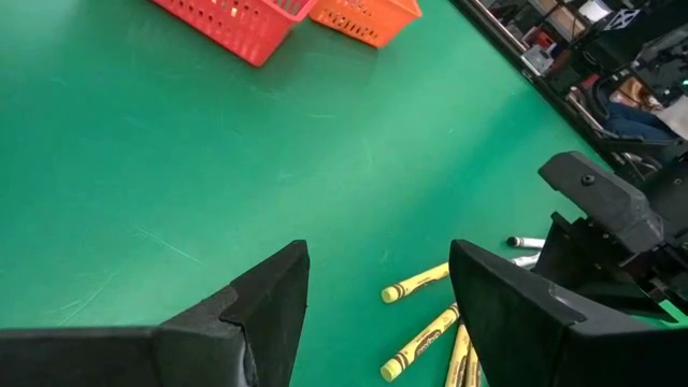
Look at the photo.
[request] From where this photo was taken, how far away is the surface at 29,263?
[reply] roughly 12.7 cm
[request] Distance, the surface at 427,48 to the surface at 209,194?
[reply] roughly 39.3 cm
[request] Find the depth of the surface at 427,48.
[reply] roughly 47.0 cm
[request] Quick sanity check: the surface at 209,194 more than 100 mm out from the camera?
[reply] yes
